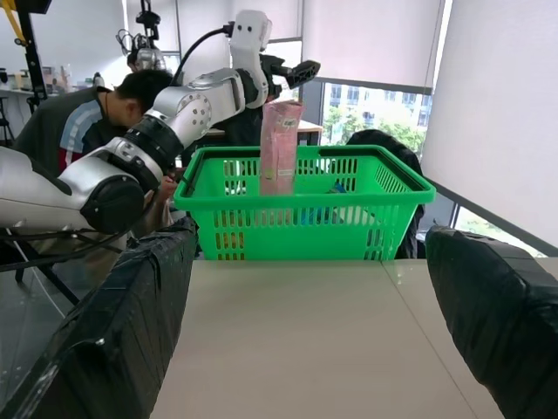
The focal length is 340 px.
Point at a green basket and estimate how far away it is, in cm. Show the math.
Position in the image: (361, 223)
Edges: (175, 202), (425, 202)
Size in pixels = 425 − 175 = 250 px
True size ≈ 37.0 cm
Distance = focal length × true size / size in pixels = 340 × 37.0 / 250 = 50.3 cm
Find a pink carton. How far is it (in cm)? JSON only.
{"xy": [282, 115], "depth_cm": 46.0}
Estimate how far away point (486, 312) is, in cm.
7.1
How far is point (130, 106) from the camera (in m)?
1.02
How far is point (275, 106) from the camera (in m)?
0.45
